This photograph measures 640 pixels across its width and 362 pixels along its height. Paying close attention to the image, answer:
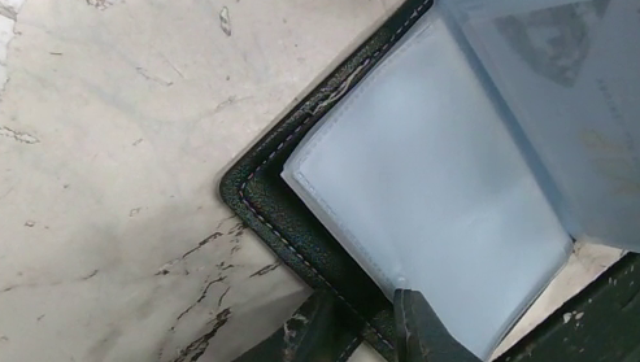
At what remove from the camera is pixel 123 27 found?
4.79 inches

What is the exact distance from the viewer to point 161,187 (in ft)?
0.426

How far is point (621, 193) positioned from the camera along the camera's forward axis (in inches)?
5.96

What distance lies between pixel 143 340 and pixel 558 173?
0.406 feet

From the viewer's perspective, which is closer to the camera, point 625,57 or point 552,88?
point 625,57

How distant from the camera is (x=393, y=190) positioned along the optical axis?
0.149 metres

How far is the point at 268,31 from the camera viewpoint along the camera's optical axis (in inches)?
5.27

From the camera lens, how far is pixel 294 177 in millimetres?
137

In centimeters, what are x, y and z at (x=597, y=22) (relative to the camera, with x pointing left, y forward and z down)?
(-6.2, 12.2, -3.6)

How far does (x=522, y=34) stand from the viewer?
139 millimetres

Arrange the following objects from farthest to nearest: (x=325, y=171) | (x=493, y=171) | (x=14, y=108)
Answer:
(x=493, y=171) → (x=325, y=171) → (x=14, y=108)

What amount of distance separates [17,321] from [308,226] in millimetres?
66

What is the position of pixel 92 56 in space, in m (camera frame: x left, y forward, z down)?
(0.044, 0.120, -0.024)

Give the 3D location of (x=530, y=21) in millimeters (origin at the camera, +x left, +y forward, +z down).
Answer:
(-52, 135, -39)

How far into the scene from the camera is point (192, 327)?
138mm

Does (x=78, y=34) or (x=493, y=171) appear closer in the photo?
(x=78, y=34)

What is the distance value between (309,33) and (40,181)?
66 mm

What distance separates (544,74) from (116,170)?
0.346ft

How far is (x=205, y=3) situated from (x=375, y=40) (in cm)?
4.2

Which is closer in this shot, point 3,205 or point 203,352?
point 3,205

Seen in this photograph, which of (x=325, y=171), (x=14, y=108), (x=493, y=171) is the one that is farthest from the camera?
(x=493, y=171)

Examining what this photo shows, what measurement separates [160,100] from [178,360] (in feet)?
0.201

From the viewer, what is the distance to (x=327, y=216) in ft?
0.459
